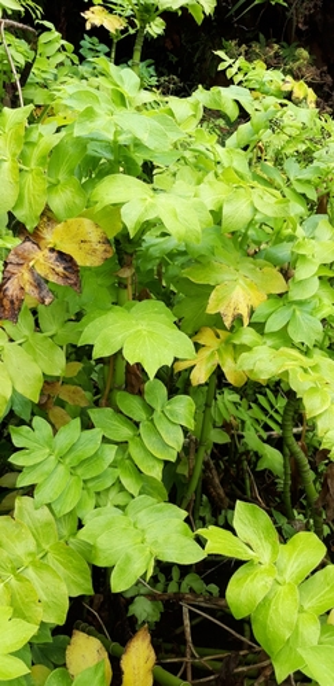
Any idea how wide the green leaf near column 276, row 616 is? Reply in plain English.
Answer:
Somewhere near 0.06 m.
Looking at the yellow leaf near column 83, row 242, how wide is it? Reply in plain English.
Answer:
Around 0.06 m, I'd say.
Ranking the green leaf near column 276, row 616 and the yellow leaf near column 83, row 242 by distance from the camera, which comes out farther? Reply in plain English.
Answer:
The yellow leaf lies farther out.
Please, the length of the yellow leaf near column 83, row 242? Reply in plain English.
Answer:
Estimated 0.09 m.
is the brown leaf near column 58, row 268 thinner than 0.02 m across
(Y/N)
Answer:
N
